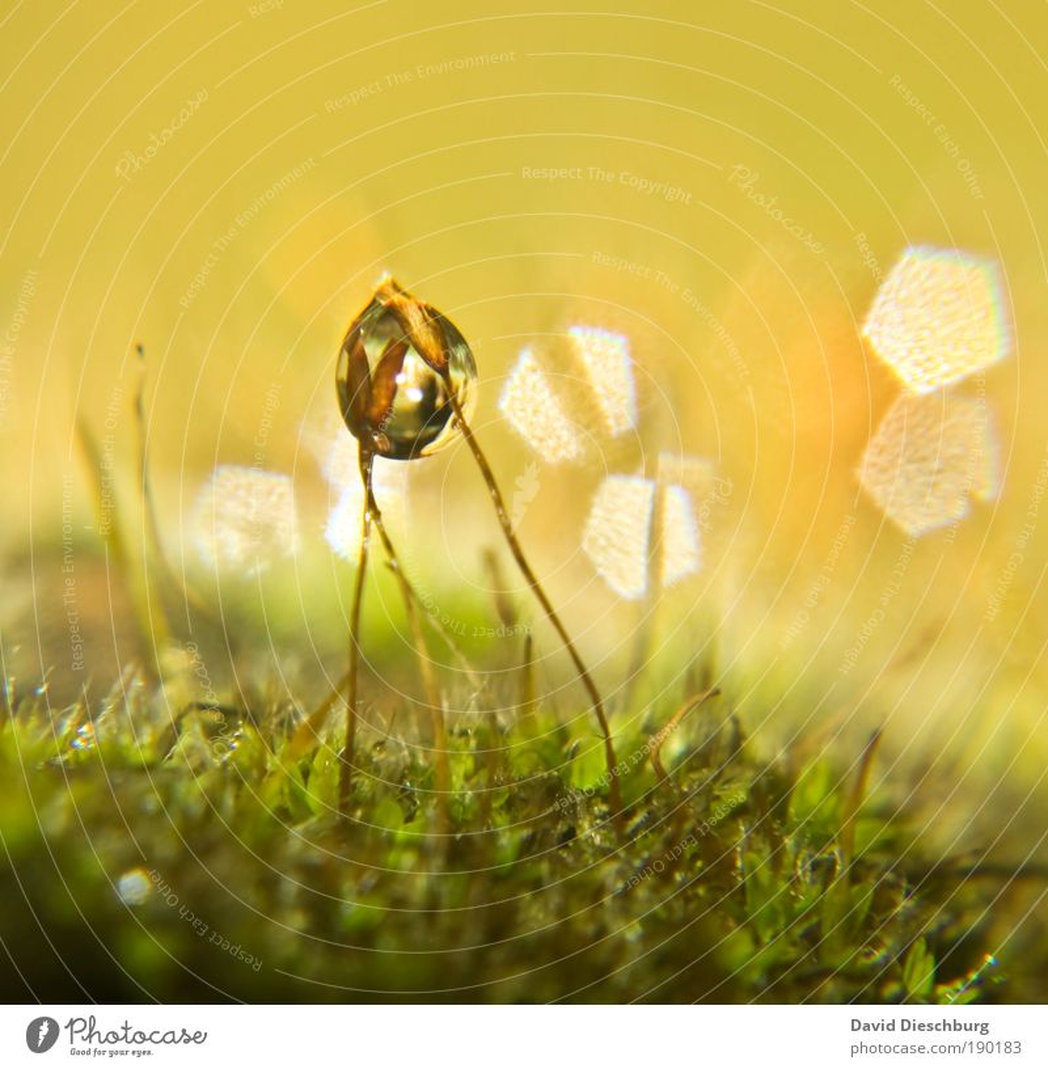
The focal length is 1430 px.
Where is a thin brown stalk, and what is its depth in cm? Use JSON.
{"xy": [542, 601], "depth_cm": 3.2}
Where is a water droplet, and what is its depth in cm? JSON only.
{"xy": [404, 376], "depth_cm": 3.0}
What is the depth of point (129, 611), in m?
0.031
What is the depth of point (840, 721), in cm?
3.1
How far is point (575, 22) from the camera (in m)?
0.032
